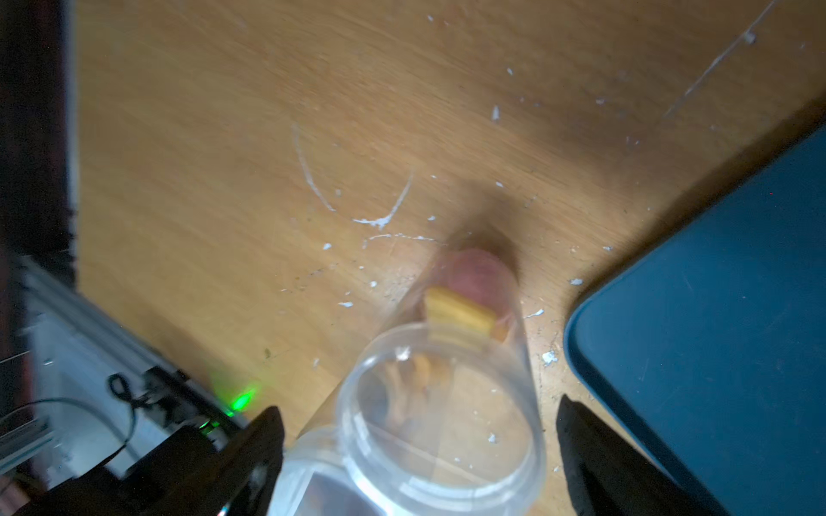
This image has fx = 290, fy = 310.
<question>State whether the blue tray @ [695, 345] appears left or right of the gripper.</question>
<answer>right</answer>
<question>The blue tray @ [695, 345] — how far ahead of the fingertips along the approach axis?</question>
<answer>roughly 6.5 cm</answer>
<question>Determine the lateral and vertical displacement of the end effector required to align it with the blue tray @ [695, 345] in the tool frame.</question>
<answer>right: 15.7 cm, down: 2.8 cm</answer>
